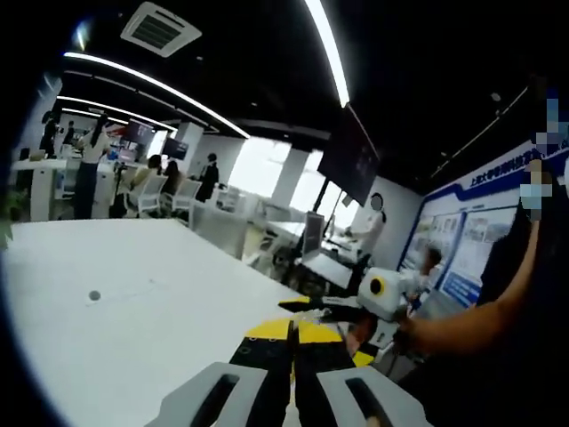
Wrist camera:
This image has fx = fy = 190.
Check which of pixel 237,304 and pixel 452,191 is farther from the camera. Reply in plain English.
Of pixel 237,304 and pixel 452,191, the more distant from the viewpoint is pixel 452,191.

Can you measure pixel 286,205 to pixel 260,90? Reply in plain English.
The distance of pixel 286,205 from pixel 260,90 is about 2.95 m.

Find the distance between pixel 405,233 and the camera. Reply in plain English.
The distance between the camera and pixel 405,233 comes out to 3.96 m.

How far from the camera would you say pixel 260,90 is? Reply in plain English.
The depth at pixel 260,90 is 2.67 m.

Looking at this photo, is pixel 188,378 farther from the camera than pixel 286,205?
no

I'd like the distance from the camera to pixel 271,260. Reply in plain English.
The range from the camera to pixel 271,260 is 2.37 m.

Between pixel 271,260 and pixel 405,233, how far is it? Reply in plain English.
A string stretched from pixel 405,233 to pixel 271,260 would measure 3.37 m.

